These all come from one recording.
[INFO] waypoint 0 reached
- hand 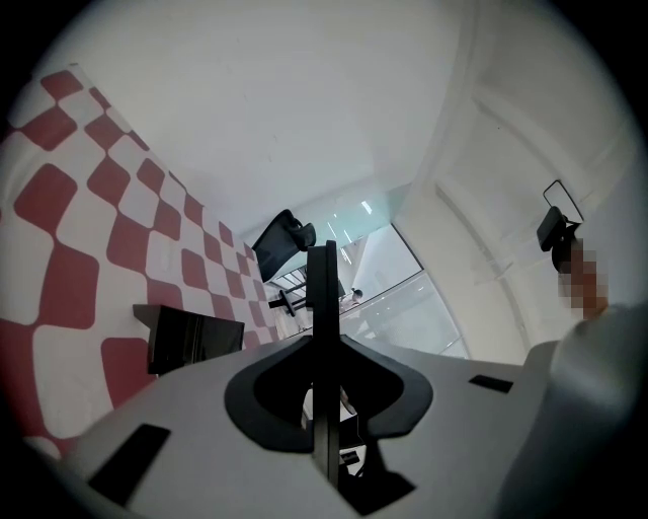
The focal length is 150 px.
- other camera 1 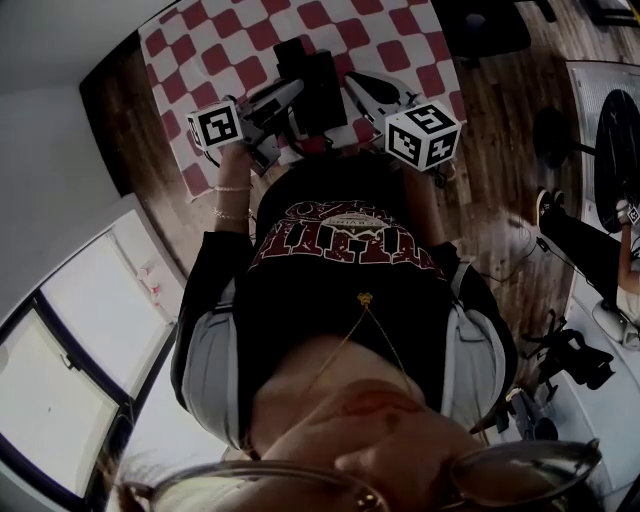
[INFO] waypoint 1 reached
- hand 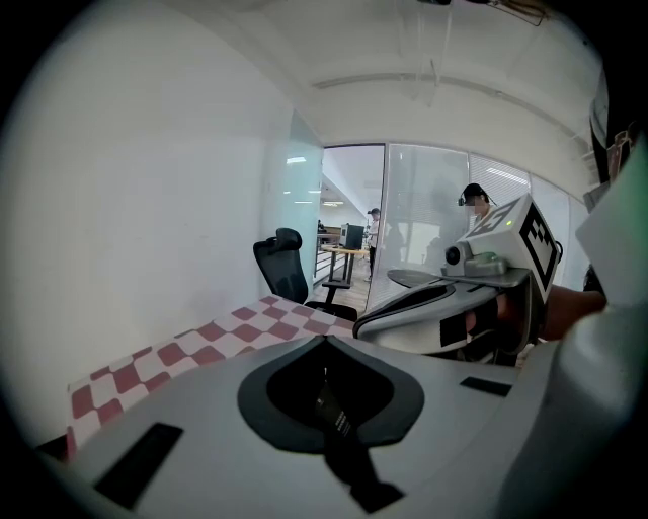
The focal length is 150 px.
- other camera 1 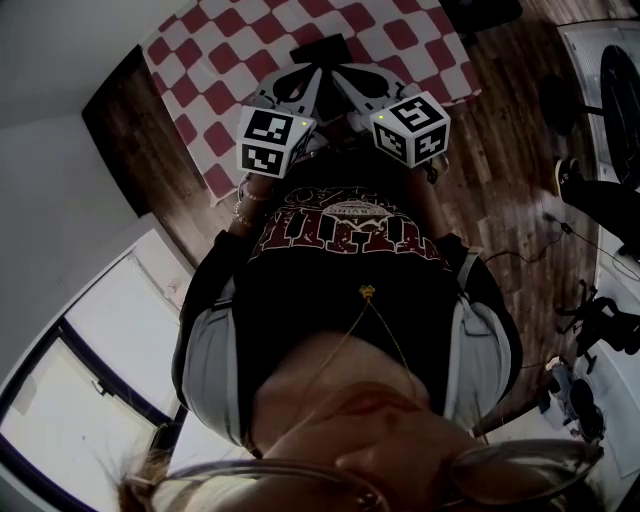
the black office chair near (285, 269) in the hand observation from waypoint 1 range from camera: 1.12 m.
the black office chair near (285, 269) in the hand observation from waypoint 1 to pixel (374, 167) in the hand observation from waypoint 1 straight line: 2.06 m.
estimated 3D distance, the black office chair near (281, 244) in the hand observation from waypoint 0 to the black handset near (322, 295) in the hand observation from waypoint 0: 1.02 m.
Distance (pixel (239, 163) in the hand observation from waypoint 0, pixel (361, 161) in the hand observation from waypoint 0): 0.93 m.
